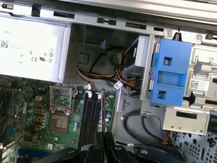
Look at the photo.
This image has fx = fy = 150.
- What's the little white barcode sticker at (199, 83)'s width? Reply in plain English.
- Roughly 0.014 metres.
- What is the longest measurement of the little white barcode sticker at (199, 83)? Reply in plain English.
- Best guess, 0.026 metres.
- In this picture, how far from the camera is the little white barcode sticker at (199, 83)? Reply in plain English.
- Somewhere near 0.205 metres.
